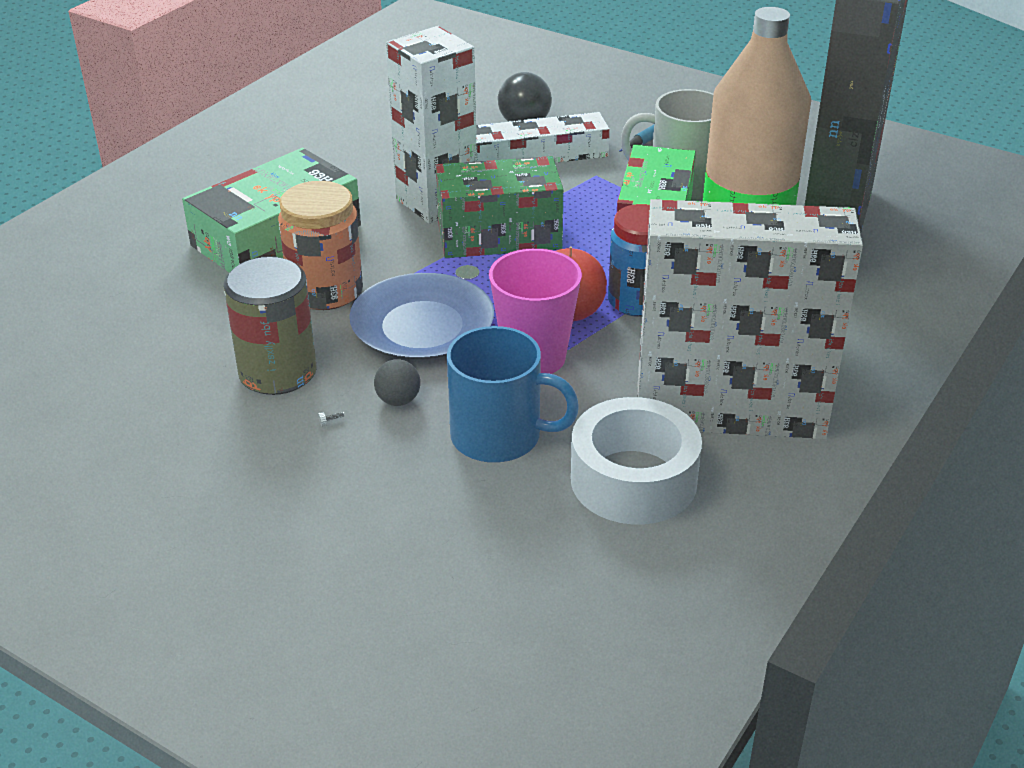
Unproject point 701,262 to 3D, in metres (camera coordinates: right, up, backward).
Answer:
(0.155, 0.099, -1.100)

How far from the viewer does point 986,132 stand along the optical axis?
3498 mm

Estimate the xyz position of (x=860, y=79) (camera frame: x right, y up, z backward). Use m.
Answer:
(0.327, 0.286, -1.263)

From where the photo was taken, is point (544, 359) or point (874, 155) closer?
point (544, 359)

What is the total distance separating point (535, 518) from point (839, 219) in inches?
13.88

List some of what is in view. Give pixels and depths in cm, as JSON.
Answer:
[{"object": "box", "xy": [747, 313], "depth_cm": 112.7}]

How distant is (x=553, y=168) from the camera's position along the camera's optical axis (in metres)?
1.436

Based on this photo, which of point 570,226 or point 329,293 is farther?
point 570,226

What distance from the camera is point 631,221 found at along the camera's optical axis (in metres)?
1.303

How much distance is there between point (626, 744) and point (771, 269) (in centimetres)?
40.1

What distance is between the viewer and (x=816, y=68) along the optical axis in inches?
149.44

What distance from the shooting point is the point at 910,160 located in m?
1.599

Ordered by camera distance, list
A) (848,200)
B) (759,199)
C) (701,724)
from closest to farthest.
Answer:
(701,724), (759,199), (848,200)

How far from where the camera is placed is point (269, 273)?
121.9 cm

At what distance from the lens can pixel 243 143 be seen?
5.371 feet

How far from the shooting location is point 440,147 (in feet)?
4.738

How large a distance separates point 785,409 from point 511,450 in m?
0.245

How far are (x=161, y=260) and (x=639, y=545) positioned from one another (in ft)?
2.102
